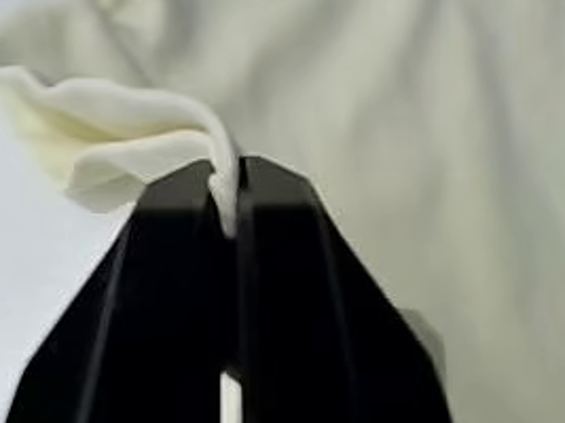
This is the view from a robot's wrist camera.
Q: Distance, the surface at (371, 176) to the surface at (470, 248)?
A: Around 0.036 metres.
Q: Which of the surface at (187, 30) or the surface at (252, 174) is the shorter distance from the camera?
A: That would be the surface at (252, 174).
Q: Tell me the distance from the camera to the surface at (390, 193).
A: Looks like 0.188 metres.
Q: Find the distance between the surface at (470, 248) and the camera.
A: About 0.190 metres.
